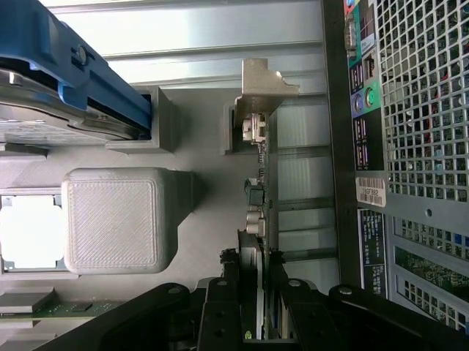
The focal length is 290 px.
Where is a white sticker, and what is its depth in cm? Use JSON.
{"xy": [370, 188], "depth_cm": 18.5}
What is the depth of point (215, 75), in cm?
21.9
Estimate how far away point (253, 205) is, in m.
0.148
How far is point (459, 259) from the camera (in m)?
0.141
